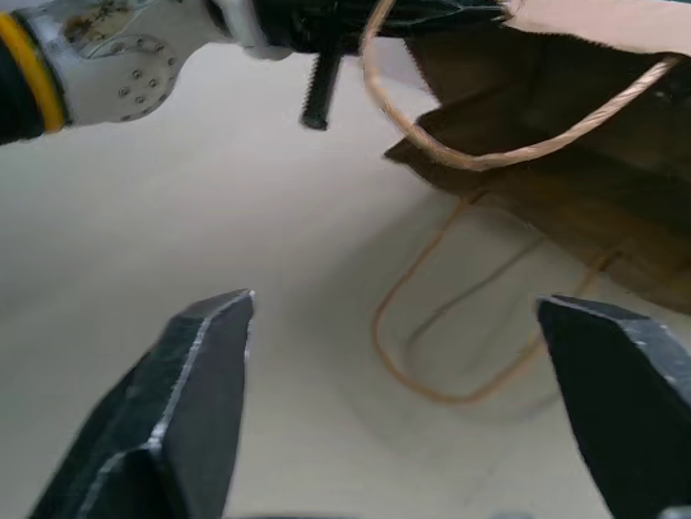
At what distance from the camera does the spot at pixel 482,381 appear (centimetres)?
Depth: 23.6cm.
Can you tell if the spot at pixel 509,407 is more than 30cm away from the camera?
nope
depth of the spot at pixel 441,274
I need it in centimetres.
28.5cm, roughly.
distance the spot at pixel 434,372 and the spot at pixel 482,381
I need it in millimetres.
About 23mm.
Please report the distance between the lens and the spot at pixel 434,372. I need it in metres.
Estimated at 0.243m.
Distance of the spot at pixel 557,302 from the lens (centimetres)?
Its depth is about 9.8cm.
